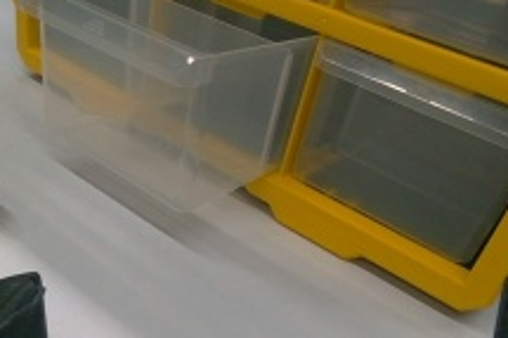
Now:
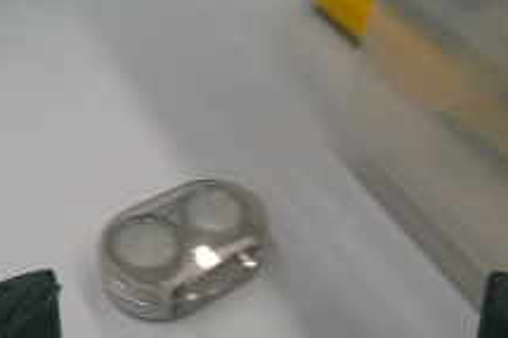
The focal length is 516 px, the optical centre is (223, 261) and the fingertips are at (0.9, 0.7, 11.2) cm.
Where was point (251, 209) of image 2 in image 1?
out of view
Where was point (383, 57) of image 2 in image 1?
[63, 86]
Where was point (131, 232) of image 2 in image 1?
out of view
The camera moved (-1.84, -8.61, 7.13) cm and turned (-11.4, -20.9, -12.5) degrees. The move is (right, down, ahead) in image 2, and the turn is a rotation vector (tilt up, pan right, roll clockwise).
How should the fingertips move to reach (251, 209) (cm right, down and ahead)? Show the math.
Match in image 1: out of view, so can't triangulate
Depth: about 19.1 cm
Right of the camera = (x - centre x) * depth / focal length = (251 - 223) * 19.1 / 516 = 1.0 cm
Down from the camera = (y - centre y) * depth / focal length = (209 - 261) * 19.1 / 516 = -1.9 cm
Offset = (right, down, depth) - fingertips = (1.0, -1.9, 19.1) - (0.9, 0.7, 11.2) = (0.1, -2.6, 7.9) cm
Between the fingers? no
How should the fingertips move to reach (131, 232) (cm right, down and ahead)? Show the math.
Match in image 1: out of view, so can't triangulate
Depth: about 17.8 cm
Right of the camera = (x - centre x) * depth / focal length = (131 - 223) * 17.8 / 516 = -3.2 cm
Down from the camera = (y - centre y) * depth / focal length = (232 - 261) * 17.8 / 516 = -1.0 cm
Offset = (right, down, depth) - fingertips = (-3.2, -1.0, 17.8) - (0.9, 0.7, 11.2) = (-4.1, -1.7, 6.6) cm
Between the fingers? no
